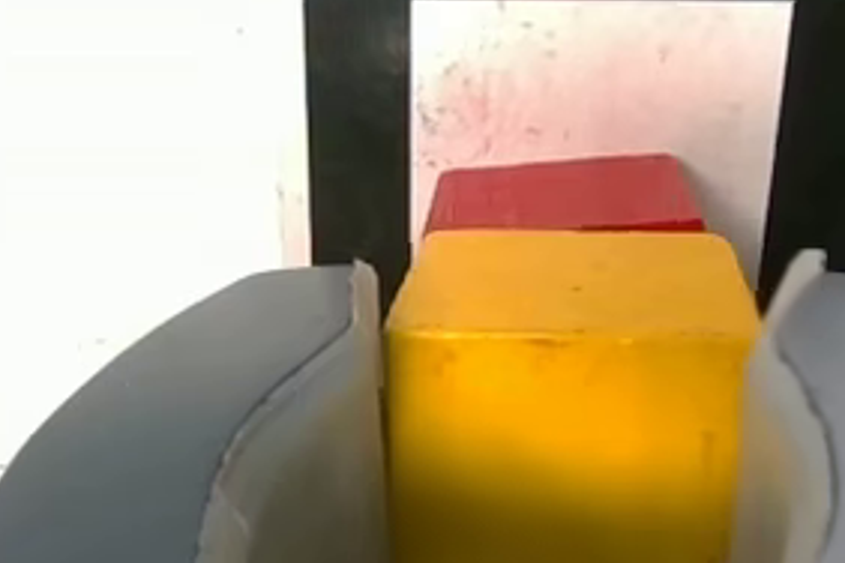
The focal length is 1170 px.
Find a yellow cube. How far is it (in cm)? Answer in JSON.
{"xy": [567, 447], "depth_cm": 11.9}
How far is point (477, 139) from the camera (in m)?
0.200
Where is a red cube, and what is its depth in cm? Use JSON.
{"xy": [561, 199], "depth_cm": 18.3}
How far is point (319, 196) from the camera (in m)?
0.208
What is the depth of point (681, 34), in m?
0.190
